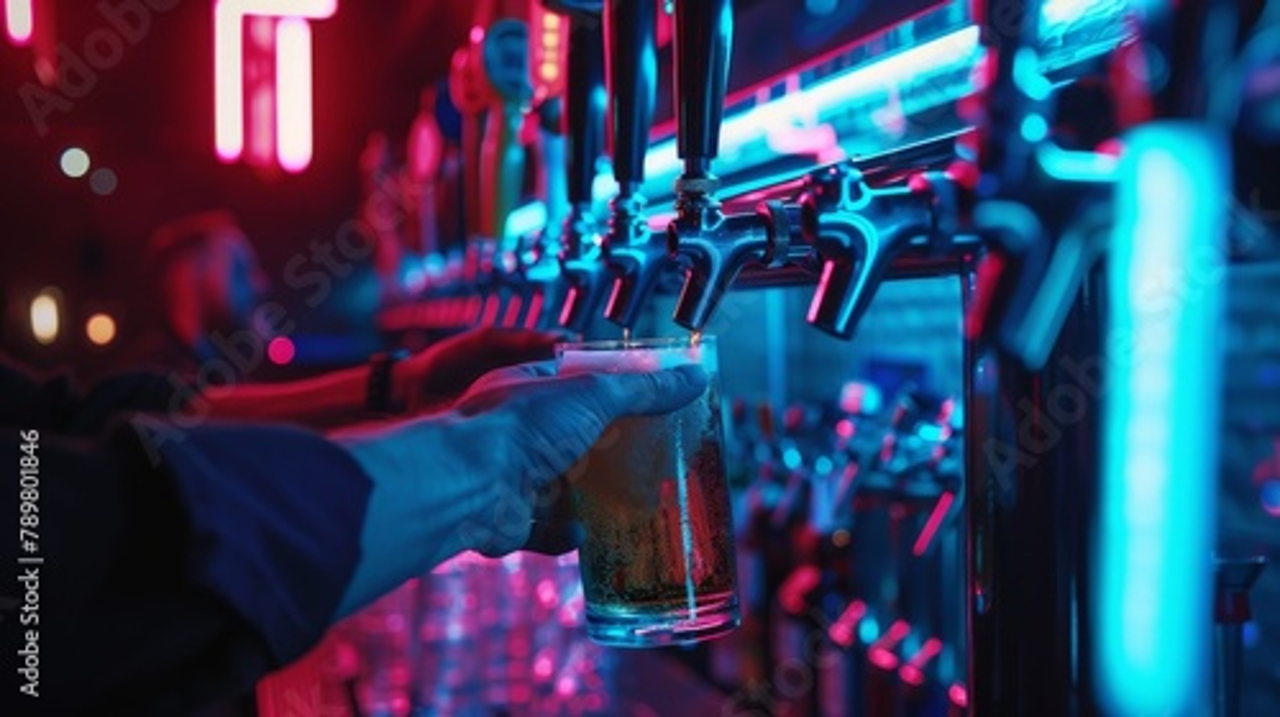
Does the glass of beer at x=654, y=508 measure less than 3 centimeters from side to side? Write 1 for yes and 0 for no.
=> 0
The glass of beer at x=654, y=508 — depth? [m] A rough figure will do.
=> Approximately 0.99 meters.
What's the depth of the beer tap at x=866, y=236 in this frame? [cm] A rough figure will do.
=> Approximately 90 centimeters.
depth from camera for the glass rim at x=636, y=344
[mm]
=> Approximately 1012 millimeters.
